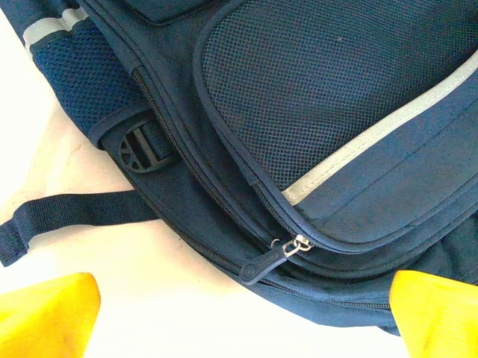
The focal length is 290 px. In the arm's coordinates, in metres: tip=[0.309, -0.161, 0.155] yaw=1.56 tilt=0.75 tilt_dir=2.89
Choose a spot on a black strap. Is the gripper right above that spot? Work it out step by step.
Black strap: at (75, 213)
Where the gripper would land: (206, 268)
Gap right in the picture ≈ -0.092 m
Gap up in the picture ≈ 0.038 m
Picture right, in the arm's axes = (cos(yaw), sin(yaw)) = (cos(1.56), sin(1.56)) = (0.011, 1.000)
Picture up, in the arm's axes = (-sin(yaw), cos(yaw)) = (-1.000, 0.011)
Move = gap right × picture right + gap up × picture up = -0.092 × (0.011, 1.000) + 0.038 × (-1.000, 0.011) = (-0.039, -0.092) m
Target = tip + move = (0.309, -0.161) + (-0.039, -0.092) = (0.270, -0.253) m
Distance to move = √((-0.039)² + (-0.092)²) = 0.100 m
Lined up (within 0.02 m)? 0.100 ≥ 0.02, so no
